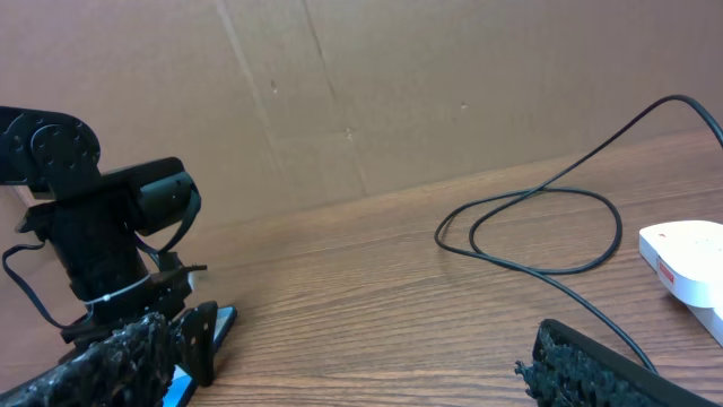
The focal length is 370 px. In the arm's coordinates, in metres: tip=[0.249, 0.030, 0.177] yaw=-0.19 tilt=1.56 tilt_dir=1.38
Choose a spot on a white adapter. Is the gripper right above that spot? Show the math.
White adapter: at (681, 244)
Going straight down, the gripper lands: below the image
Offset right in the image: about 0.218 m
Offset up in the image: about 0.174 m
Image right, in the arm's axes = (cos(yaw), sin(yaw)) = (cos(-0.19), sin(-0.19)) = (0.982, -0.189)
Image up, in the arm's axes = (-sin(yaw), cos(yaw)) = (0.189, 0.982)
Move = offset right * image right + offset up * image up = 0.218 * (0.982, -0.189) + 0.174 * (0.189, 0.982) = (0.247, 0.130) m
Target = tip + move = (0.249, 0.030) + (0.247, 0.130) = (0.496, 0.160) m
Distance to move = sqrt(0.247^2 + 0.130^2) = 0.279 m
Lined up (within 0.02 m)? 0.279 >= 0.02, so no
